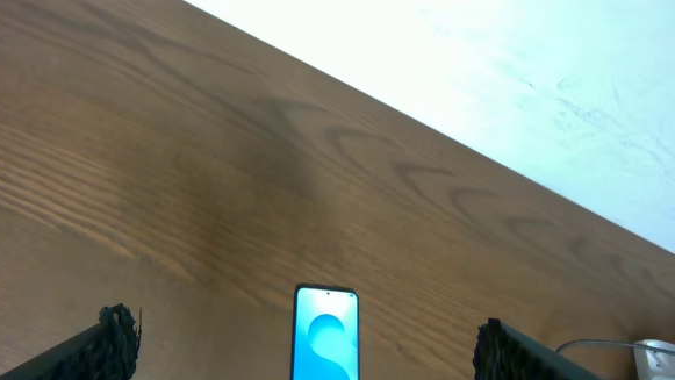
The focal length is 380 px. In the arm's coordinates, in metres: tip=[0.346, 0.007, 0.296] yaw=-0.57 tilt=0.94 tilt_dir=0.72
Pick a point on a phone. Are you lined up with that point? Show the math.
Phone: pixel (324, 352)
Where the gripper would land if lowered straight down: (187, 372)
Gap right in the picture: about 0.136 m
Gap up in the picture: about 0.021 m
Picture right, in the arm's axes = (cos(yaw), sin(yaw)) = (cos(-0.57), sin(-0.57)) = (0.842, -0.540)
Picture up, in the arm's axes = (-sin(yaw), cos(yaw)) = (0.540, 0.842)
Move = gap right * picture right + gap up * picture up = 0.136 * (0.842, -0.540) + 0.021 * (0.540, 0.842) = (0.126, -0.056) m
New position = tip + move = (0.346, 0.007) + (0.126, -0.056) = (0.472, -0.049) m
Distance to move = sqrt(0.126^2 + (-0.056)^2) = 0.138 m
Lined up (within 0.02 m)? 0.138 >= 0.02, so no
